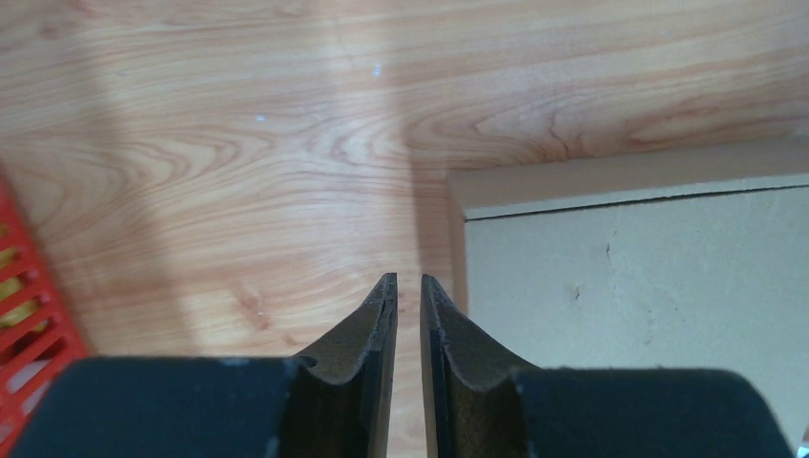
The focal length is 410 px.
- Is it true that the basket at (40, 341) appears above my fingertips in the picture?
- No.
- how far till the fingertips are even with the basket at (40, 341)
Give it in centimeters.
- 1.2 cm.
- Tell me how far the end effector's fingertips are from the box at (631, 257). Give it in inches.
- 4.0 in.
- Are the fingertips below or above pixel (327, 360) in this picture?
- Above.
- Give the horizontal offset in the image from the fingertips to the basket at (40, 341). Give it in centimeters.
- 19.8 cm to the left.
